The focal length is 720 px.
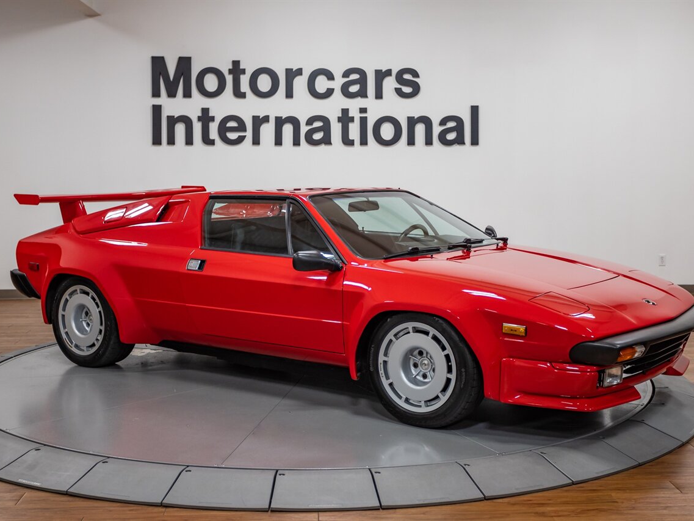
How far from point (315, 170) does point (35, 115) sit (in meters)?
3.33

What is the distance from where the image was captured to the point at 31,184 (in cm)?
855

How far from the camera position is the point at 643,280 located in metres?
4.11

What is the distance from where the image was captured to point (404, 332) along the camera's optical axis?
3.75 metres

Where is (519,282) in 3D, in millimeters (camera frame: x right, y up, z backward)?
(854, -109, -3576)

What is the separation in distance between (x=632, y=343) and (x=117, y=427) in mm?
2629

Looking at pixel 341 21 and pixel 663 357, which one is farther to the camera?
pixel 341 21

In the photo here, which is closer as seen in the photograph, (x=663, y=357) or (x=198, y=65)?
(x=663, y=357)

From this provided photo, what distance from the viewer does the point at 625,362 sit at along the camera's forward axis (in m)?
3.38

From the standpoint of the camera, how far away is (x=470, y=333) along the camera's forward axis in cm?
347

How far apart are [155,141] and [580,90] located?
5018mm

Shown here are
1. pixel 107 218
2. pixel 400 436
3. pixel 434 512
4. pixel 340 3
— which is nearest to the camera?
pixel 434 512

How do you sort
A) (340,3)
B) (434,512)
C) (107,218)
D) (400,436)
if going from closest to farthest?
(434,512)
(400,436)
(107,218)
(340,3)

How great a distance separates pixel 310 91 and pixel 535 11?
2.79 meters

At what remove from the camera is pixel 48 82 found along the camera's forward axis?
8.47 m

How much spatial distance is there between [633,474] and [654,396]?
4.04 feet

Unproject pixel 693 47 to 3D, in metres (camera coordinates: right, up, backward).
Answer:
(4.10, 2.52, -8.55)

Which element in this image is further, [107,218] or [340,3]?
[340,3]

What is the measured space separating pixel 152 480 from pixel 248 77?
610 cm

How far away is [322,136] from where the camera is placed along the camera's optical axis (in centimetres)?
846

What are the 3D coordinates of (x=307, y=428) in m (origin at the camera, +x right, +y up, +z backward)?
(-0.21, -0.88, -3.82)

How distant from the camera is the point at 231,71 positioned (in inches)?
331

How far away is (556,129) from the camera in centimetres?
857
